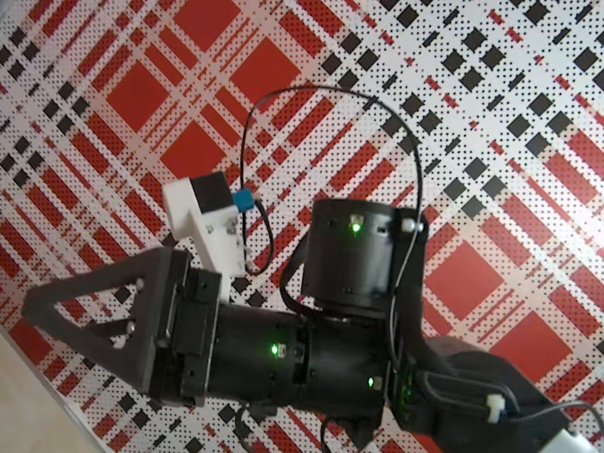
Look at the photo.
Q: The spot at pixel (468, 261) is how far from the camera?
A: About 59.3 centimetres
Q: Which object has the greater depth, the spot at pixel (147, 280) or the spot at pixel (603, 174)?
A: The spot at pixel (603, 174)
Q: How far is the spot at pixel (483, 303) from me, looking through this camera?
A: About 59.1 centimetres
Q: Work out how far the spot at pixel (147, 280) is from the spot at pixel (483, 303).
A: About 50.0 centimetres
